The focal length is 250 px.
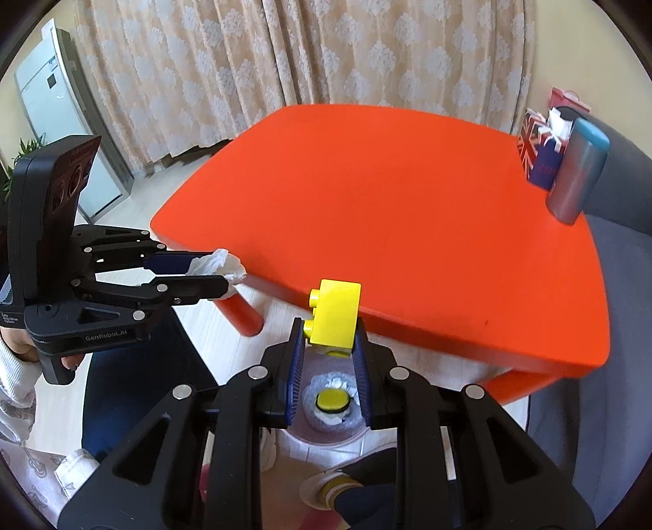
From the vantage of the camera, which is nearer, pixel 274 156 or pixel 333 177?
pixel 333 177

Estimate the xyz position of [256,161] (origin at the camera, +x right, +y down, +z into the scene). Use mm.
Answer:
(-131, -192, 429)

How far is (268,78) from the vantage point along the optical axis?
1.006m

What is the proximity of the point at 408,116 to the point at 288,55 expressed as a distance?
87.3 cm

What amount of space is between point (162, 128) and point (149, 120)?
0.498 feet

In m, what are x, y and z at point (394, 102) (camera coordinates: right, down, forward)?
(0.350, -0.822, 1.056)

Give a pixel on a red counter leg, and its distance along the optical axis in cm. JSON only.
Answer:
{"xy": [243, 316], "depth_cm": 66.4}

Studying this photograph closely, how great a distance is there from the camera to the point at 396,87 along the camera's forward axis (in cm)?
98.7

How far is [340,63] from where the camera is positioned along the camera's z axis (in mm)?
917

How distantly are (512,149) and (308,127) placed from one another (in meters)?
0.451

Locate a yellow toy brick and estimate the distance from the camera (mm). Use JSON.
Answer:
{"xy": [334, 316], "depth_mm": 112}

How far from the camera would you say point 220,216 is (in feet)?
1.127

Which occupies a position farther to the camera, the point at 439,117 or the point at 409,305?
the point at 439,117

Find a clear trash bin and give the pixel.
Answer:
(326, 438)

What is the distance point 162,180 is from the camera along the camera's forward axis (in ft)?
5.084

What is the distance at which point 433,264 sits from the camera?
9.71 inches

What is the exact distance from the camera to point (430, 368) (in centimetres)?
61.0

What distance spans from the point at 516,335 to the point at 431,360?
1.629 ft

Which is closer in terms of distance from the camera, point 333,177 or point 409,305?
point 409,305

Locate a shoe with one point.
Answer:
(326, 491)

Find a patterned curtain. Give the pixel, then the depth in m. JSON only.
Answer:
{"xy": [285, 53], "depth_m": 0.877}

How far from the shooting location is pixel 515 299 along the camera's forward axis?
8.08 inches
